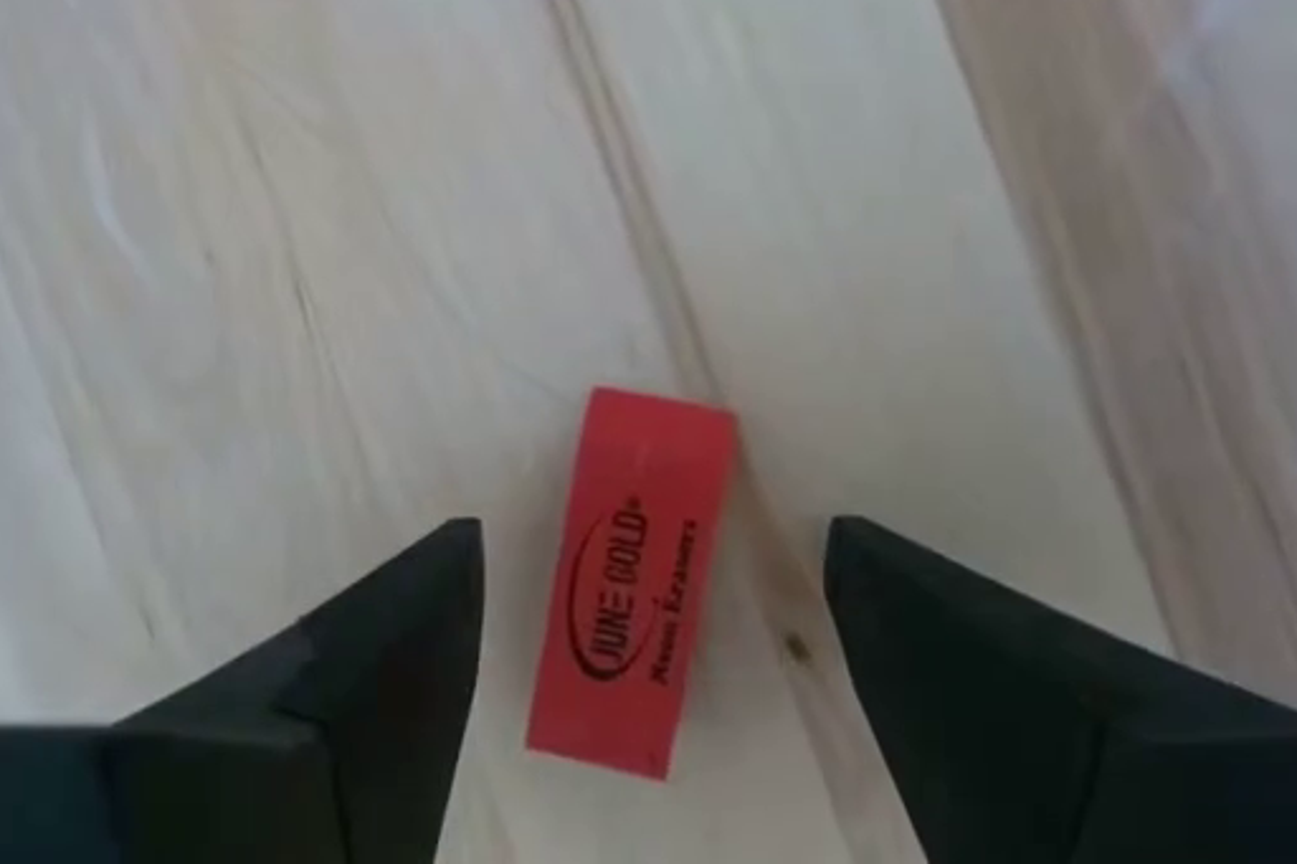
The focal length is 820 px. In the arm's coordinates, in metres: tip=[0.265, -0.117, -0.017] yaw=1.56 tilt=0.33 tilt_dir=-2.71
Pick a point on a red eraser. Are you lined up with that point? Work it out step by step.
Red eraser: at (632, 581)
Going straight down, the gripper lands at: (662, 558)
Offset right in the image ≈ -0.003 m
Offset up in the image ≈ -0.001 m
Image right, in the arm's axes = (cos(yaw), sin(yaw)) = (cos(1.56), sin(1.56)) = (0.011, 1.000)
Image up, in the arm's axes = (-sin(yaw), cos(yaw)) = (-1.000, 0.011)
Move = offset right * image right + offset up * image up = -0.003 * (0.011, 1.000) + (-0.001) * (-1.000, 0.011) = (0.001, -0.003) m
Target = tip + move = (0.265, -0.117) + (0.001, -0.003) = (0.266, -0.120) m
Distance to move = sqrt(0.001^2 + (-0.003)^2) = 0.003 m
Lined up (within 0.02 m)? 0.003 < 0.02, so yes
